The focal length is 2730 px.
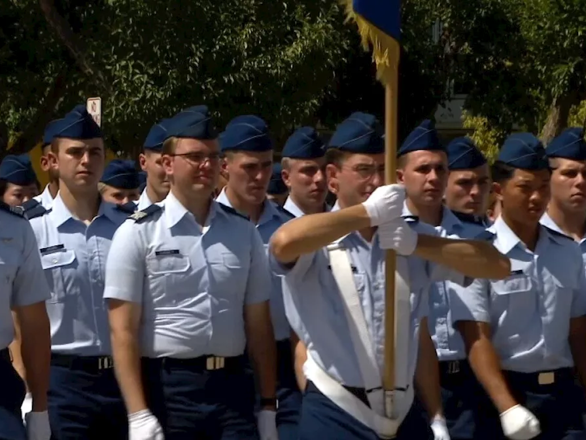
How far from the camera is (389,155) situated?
31.5 ft

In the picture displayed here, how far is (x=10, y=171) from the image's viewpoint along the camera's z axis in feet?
58.2

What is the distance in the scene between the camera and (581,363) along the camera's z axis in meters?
12.8

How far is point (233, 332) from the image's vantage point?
38.3 feet

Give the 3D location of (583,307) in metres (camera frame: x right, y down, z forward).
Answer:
(1.36, 0.41, 12.79)

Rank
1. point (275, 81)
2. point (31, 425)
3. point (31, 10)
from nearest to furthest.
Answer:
point (31, 425), point (275, 81), point (31, 10)

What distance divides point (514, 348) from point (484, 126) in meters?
28.1

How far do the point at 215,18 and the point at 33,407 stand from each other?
1697 cm

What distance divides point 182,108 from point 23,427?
17.4m

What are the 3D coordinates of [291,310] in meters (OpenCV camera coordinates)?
(-0.01, 0.34, 10.47)

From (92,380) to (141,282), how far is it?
1.46 metres

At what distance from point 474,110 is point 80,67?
6.02m

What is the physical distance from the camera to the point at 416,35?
3562cm

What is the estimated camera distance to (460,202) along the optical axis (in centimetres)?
1448

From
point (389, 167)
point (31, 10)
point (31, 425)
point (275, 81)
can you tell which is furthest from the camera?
point (31, 10)

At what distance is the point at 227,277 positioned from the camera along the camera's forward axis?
11.7 meters

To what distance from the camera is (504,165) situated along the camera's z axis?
12.7 m

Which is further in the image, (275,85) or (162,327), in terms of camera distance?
(275,85)

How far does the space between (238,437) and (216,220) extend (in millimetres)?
1051

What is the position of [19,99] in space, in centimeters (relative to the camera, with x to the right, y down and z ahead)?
(-387, -170, 3864)

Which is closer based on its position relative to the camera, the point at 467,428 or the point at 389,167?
the point at 389,167

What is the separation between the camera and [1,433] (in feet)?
35.6

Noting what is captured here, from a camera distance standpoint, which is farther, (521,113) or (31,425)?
(521,113)
